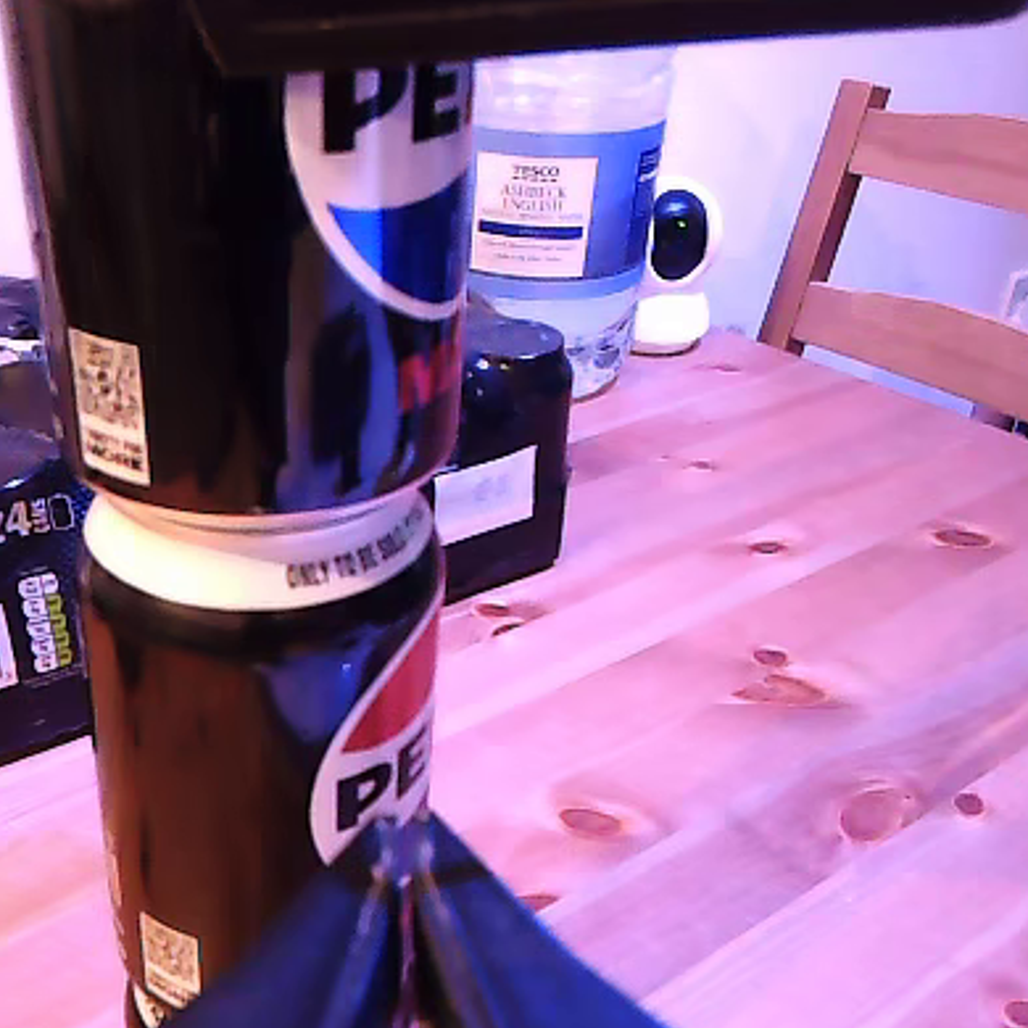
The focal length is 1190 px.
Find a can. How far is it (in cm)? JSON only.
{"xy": [254, 235], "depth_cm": 14.8}
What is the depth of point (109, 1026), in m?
0.375
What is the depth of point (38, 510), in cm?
44.3
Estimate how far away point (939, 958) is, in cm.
40.5
